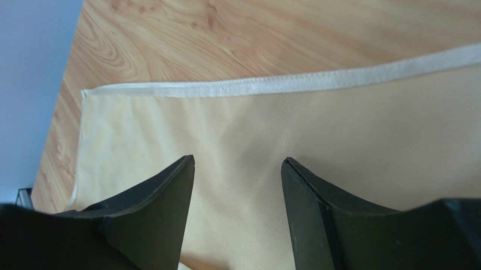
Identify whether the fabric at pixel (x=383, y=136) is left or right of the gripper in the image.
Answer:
Right for the fabric at pixel (x=383, y=136).
